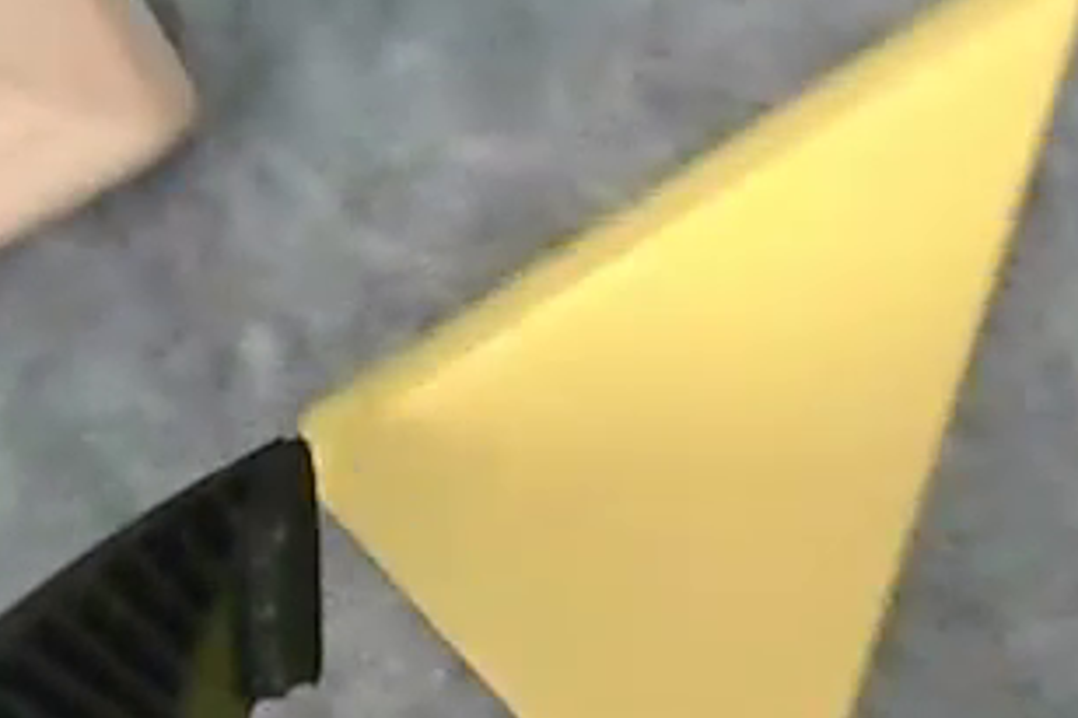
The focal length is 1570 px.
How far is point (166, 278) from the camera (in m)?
0.13
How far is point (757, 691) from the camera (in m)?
0.14
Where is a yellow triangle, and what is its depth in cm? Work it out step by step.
Location: (638, 478)
Edges: (468, 312), (929, 466)
Span in pixels = sqrt((929 - 468)^2 + (466 - 312)^2) = 486 px
Real span ≈ 3.9 cm
Distance = focal length * real span / span in pixels = 1570 * 3.9 / 486 = 12.6 cm
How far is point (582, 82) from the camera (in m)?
0.12
